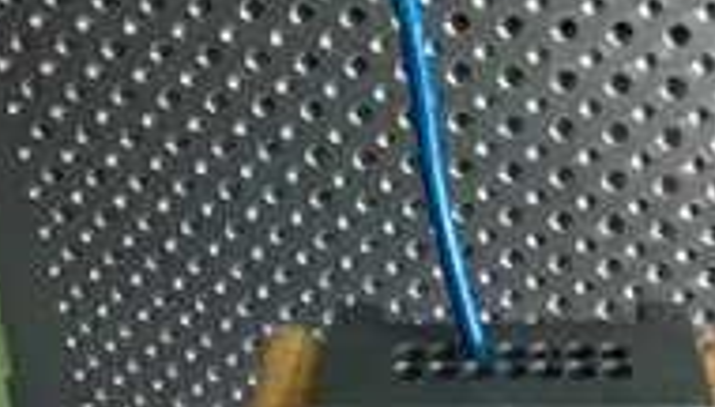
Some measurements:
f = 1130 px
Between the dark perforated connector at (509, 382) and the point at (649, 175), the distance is 320 mm.
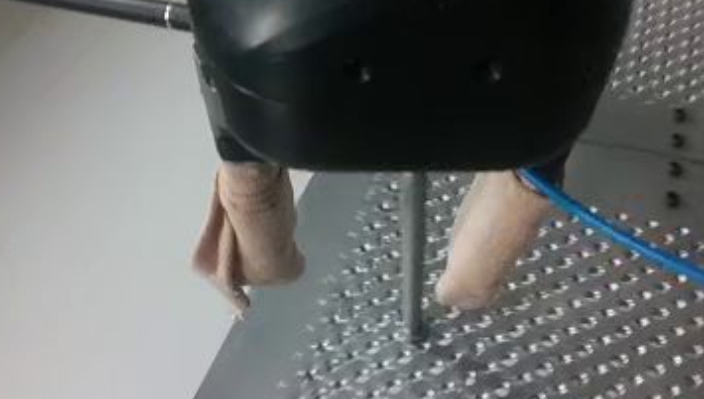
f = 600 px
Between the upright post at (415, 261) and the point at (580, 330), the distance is 134 mm.
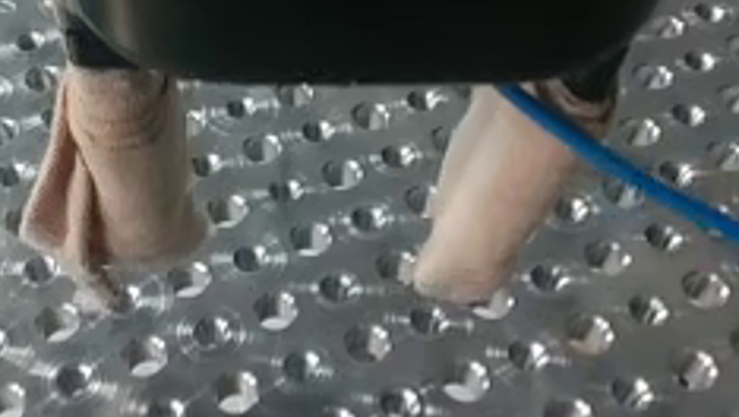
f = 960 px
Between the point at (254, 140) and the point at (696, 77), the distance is 112 mm.
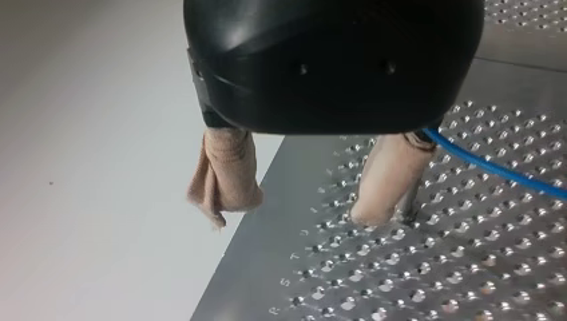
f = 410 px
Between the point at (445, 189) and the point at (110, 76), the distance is 353 mm.
